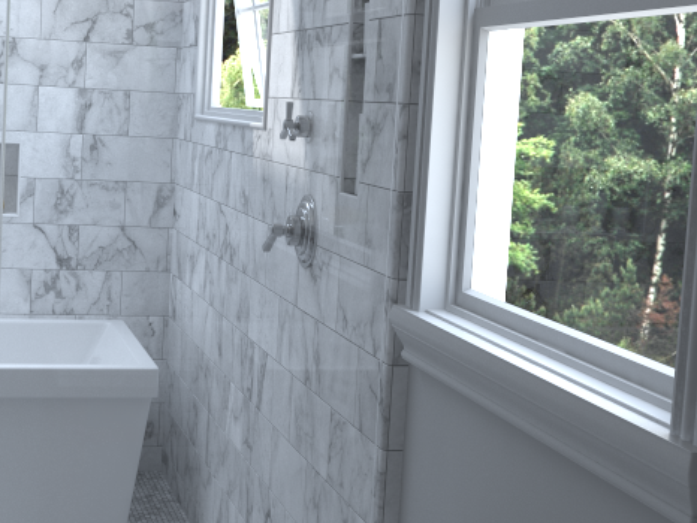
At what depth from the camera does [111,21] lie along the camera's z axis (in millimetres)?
6842

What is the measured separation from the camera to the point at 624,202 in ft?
41.9

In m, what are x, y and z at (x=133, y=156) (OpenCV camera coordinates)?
(-1.09, -0.54, 6.68)

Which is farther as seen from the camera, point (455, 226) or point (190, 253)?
point (190, 253)

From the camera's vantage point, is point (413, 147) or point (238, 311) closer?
point (413, 147)

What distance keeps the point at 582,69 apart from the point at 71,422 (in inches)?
340

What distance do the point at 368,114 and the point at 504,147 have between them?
2.82 ft

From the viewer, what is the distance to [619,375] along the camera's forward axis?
1.82m

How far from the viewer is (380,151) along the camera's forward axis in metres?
5.42

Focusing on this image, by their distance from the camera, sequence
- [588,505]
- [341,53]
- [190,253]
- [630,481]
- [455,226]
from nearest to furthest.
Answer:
[630,481] < [588,505] < [455,226] < [341,53] < [190,253]

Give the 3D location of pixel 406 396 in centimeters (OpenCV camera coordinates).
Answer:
(11, 25, 250)

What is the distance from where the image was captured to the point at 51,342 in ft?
20.3

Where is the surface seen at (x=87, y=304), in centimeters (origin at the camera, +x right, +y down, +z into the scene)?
(-126, 21, 636)

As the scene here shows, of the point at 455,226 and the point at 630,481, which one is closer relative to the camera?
the point at 630,481

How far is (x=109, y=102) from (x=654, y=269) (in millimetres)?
7252

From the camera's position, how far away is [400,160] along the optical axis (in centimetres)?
244

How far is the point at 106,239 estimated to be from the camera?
6.49m

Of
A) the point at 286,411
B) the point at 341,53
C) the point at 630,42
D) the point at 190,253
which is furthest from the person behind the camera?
the point at 630,42

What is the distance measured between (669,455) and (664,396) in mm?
182

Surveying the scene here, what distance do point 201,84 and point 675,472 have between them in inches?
212

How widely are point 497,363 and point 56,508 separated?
12.4 feet

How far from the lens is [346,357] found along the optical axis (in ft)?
16.8

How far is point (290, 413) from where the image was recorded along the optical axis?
17.2 ft
